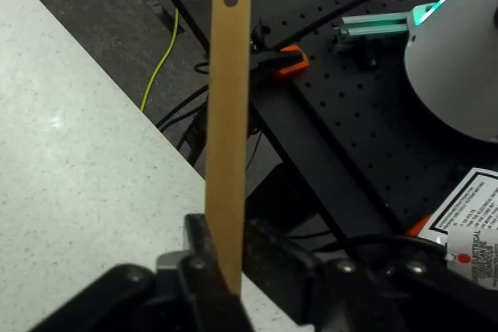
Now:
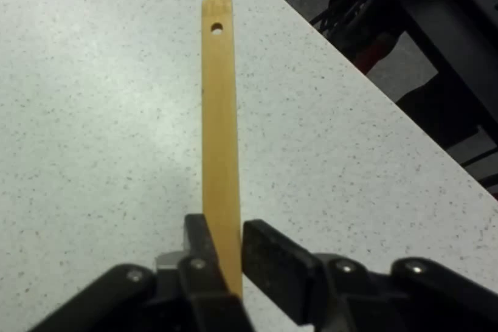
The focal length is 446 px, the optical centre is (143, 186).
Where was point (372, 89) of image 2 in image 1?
[196, 179]
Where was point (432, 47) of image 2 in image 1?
[272, 135]
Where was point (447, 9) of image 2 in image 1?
[284, 103]
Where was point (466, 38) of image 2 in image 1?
[299, 128]
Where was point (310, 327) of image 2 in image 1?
on the gripper
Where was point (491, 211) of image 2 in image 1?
hidden
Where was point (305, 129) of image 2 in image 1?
[136, 214]
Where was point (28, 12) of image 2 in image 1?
out of view
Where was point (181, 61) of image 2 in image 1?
[31, 150]
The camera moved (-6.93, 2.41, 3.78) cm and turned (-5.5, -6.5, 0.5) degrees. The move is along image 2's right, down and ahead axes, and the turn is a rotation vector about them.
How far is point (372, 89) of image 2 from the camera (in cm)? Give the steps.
In image 1: (196, 179)
Lens distortion: small
With the camera's turn undone = (196, 179) rotated by (5.5, 6.5, -0.5) degrees = (249, 135)
Disparity in x = 249 - 372 = -123 px
Pixels from centre = 249 - 143 = 106 px
Depth = (focal length * move right - pixels from centre * move ahead) / disparity = (446 * (-6.93) - 106 * 3.78) / (-123) = (-3090.78 - 400.68) / (-123) = -3491.46 / (-123) = 28.4 cm
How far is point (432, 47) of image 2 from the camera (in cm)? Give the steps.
In image 1: (272, 135)
Lens distortion: small
With the camera's turn undone = (272, 135) rotated by (5.5, 6.5, -0.5) degrees = (331, 86)
Disparity in x = 331 - 432 = -101 px
Pixels from centre = 331 - 143 = 188 px
Depth = (focal length * move right - pixels from centre * move ahead) / disparity = (446 * (-6.93) - 188 * 3.78) / (-101) = (-3090.78 - 710.64) / (-101) = -3801.42 / (-101) = 37.6 cm
